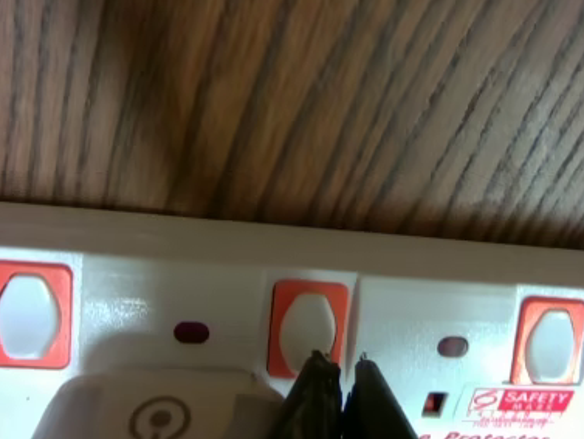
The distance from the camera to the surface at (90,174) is 11.4 centimetres.
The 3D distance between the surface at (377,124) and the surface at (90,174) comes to 6.3 centimetres.
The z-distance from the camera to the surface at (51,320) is 10.3 centimetres.
